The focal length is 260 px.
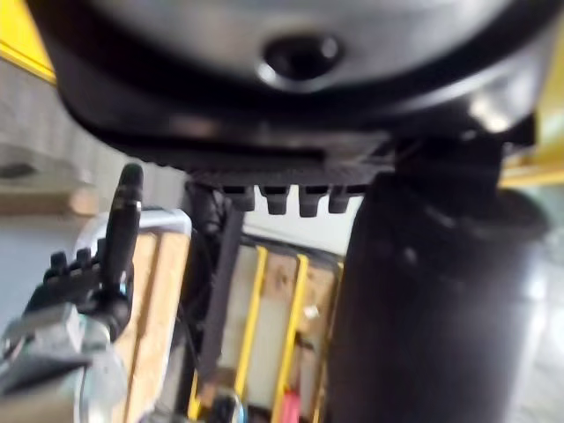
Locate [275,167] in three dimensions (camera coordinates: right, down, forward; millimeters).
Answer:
(-4, -15, 66)

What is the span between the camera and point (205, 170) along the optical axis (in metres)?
0.07

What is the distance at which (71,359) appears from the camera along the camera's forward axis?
214 mm

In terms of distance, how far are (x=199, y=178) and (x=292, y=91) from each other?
0.05 meters

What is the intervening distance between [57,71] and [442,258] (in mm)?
79

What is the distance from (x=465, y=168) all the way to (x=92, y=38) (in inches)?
2.72

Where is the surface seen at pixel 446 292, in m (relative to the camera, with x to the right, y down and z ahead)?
(0.030, 0.013, 0.052)

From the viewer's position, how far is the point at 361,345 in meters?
0.06

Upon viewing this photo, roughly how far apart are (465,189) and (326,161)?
0.094ft

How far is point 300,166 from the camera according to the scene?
0.211 ft

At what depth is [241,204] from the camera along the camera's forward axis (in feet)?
0.44

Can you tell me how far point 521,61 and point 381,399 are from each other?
2.66 inches

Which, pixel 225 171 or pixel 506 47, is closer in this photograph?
pixel 506 47

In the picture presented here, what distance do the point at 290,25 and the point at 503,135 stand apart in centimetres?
4.5

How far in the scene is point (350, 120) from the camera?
0.163 ft

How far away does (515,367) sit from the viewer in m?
0.05

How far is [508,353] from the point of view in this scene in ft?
0.16

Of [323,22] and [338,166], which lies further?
[338,166]

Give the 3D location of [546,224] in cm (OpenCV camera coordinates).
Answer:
(4.8, 0.0, 4.9)

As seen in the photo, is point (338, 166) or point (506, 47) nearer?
point (506, 47)

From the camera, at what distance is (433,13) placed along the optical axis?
0.04 m
